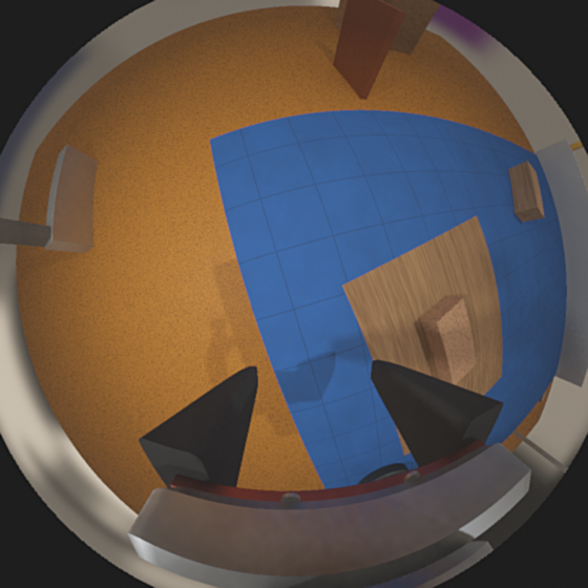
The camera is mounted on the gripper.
Input: From where this photo was taken, how far away is the spot at x=85, y=299? Tell me briefly.
Output: The depth is 99.7 centimetres.
Input: Quick one: depth of the box at x=449, y=338? Tell me briefly.
Output: Looks like 16.2 centimetres.
Input: is the camera less than 230 centimetres away from the spot at x=263, y=393
Return a boolean.
Output: True
Input: Taking 50 centimetres as the threshold, is the spot at x=189, y=349 beyond it from the camera? Return a boolean.
Output: True
Input: depth of the spot at x=270, y=484
Tell me briefly.
Output: Looks like 114.1 centimetres.
